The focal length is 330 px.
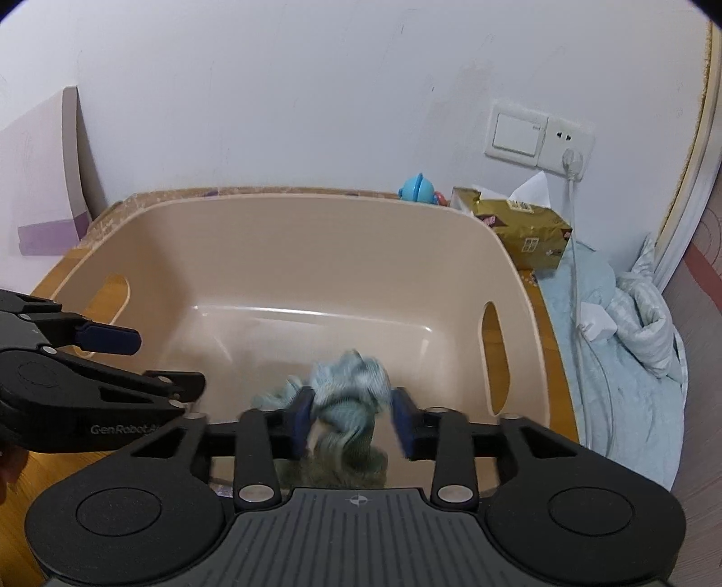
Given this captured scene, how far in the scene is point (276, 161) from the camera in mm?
499

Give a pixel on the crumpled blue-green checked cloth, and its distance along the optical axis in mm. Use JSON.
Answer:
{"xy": [348, 384], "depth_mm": 133}

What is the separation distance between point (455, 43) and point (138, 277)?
474mm

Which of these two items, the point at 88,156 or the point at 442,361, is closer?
the point at 442,361

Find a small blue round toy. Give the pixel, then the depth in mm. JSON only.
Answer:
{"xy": [420, 188], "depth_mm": 398}

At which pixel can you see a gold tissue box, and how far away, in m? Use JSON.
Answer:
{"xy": [519, 226], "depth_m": 0.335}

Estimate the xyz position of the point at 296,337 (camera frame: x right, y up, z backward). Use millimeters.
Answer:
(-54, -17, -294)

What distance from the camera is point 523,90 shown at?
0.354 m

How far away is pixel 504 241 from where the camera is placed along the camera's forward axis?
341 millimetres

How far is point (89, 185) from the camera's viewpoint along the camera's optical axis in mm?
553

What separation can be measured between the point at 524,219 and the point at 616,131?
0.911 ft

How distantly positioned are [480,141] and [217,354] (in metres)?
0.448

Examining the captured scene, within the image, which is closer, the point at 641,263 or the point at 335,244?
the point at 335,244

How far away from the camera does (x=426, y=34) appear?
0.326 meters

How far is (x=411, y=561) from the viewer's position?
0.135ft

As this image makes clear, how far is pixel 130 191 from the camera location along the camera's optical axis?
565 millimetres

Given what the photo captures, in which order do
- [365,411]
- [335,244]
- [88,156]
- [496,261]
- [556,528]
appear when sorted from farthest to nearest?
[88,156], [335,244], [496,261], [365,411], [556,528]

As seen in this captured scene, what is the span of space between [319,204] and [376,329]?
0.393ft

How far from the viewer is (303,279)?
293 millimetres

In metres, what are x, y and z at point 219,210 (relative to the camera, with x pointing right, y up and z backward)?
(-0.113, 0.089, -0.251)
